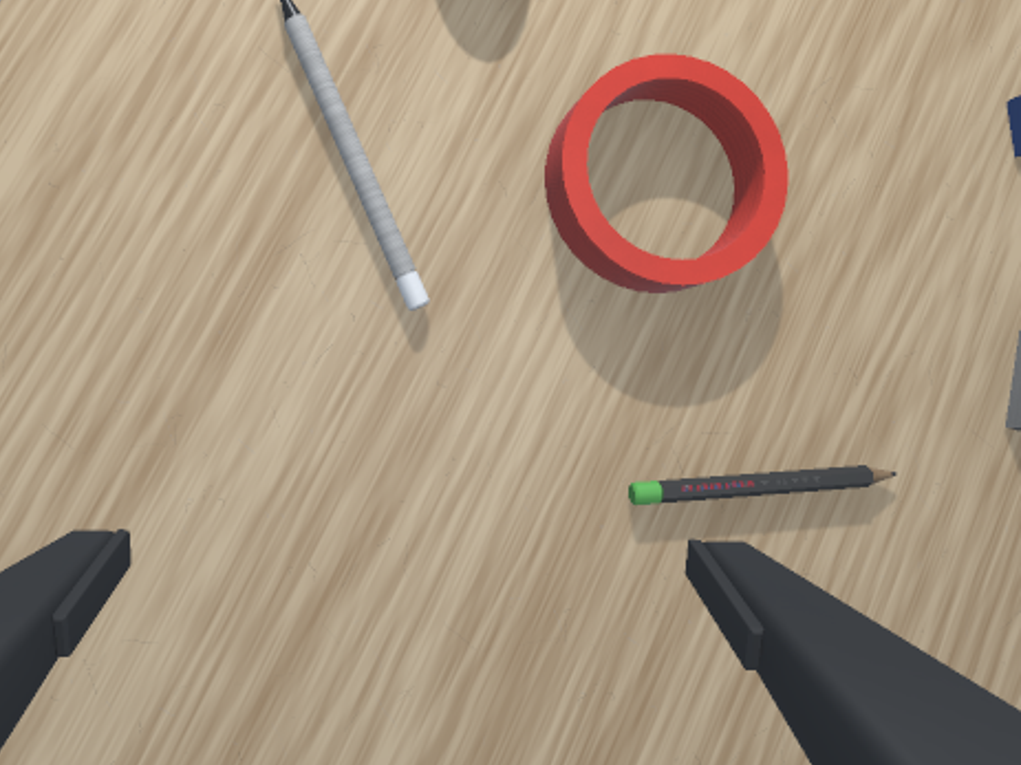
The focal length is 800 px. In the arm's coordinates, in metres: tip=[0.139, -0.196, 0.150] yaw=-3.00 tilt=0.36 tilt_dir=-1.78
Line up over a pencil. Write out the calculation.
Pencil: pixel (755, 483)
Where the gripper would land: (342, 458)
Offset right in the image ≈ 0.171 m
Offset up in the image ≈ -0.008 m
Image right, in the arm's axes = (cos(yaw), sin(yaw)) = (cos(-3.00), sin(-3.00)) = (-0.990, -0.141)
Image up, in the arm's axes = (-sin(yaw), cos(yaw)) = (0.141, -0.990)
Move = offset right × image right + offset up × image up = 0.171 × (-0.990, -0.141) + (-0.008) × (0.141, -0.990) = (-0.170, -0.016) m
New position = tip + move = (0.139, -0.196) + (-0.170, -0.016) = (-0.031, -0.212) m
Length of the move = √((-0.170)² + (-0.016)²) = 0.171 m
Lined up to begin with (within 0.02 m)? 0.171 ≥ 0.02, so no
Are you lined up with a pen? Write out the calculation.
Pen: pixel (353, 155)
Where the gripper would land: (342, 458)
Offset right in the image ≈ 0.001 m
Offset up in the image ≈ 0.122 m
Image right, in the arm's axes = (cos(yaw), sin(yaw)) = (cos(-3.00), sin(-3.00)) = (-0.990, -0.141)
Image up, in the arm's axes = (-sin(yaw), cos(yaw)) = (0.141, -0.990)
Move = offset right × image right + offset up × image up = 0.001 × (-0.990, -0.141) + 0.122 × (0.141, -0.990) = (0.016, -0.121) m
New position = tip + move = (0.139, -0.196) + (0.016, -0.121) = (0.155, -0.317) m
Length of the move = √(0.016² + (-0.121)²) = 0.122 m
Lined up (within 0.02 m)? 0.122 ≥ 0.02, so no
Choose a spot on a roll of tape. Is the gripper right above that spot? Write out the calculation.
Roll of tape: pixel (735, 137)
Where the gripper would land: (342, 458)
Offset right in the image ≈ 0.165 m
Offset up in the image ≈ 0.138 m
Image right, in the arm's axes = (cos(yaw), sin(yaw)) = (cos(-3.00), sin(-3.00)) = (-0.990, -0.141)
Image up, in the arm's axes = (-sin(yaw), cos(yaw)) = (0.141, -0.990)
Move = offset right × image right + offset up × image up = 0.165 × (-0.990, -0.141) + 0.138 × (0.141, -0.990) = (-0.144, -0.160) m
New position = tip + move = (0.139, -0.196) + (-0.144, -0.160) = (-0.005, -0.356) m
Length of the move = √((-0.144)² + (-0.160)²) = 0.215 m
Lined up (within 0.02 m)? 0.215 ≥ 0.02, so no
